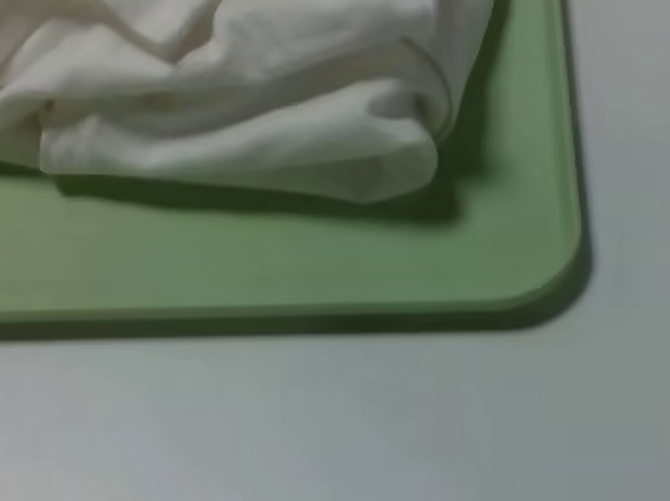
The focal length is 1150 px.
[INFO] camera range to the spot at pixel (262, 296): 41.4cm
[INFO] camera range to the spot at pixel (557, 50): 46.0cm
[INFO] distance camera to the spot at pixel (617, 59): 46.3cm
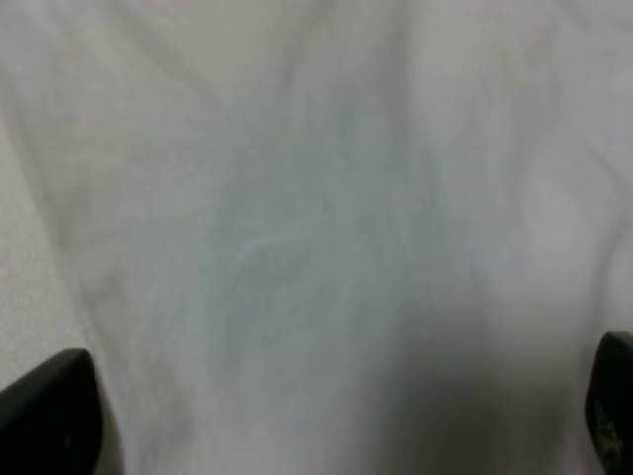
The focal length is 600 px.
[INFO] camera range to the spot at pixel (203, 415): 12.5cm
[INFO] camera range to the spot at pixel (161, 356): 12.6cm
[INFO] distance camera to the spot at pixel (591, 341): 15.4cm
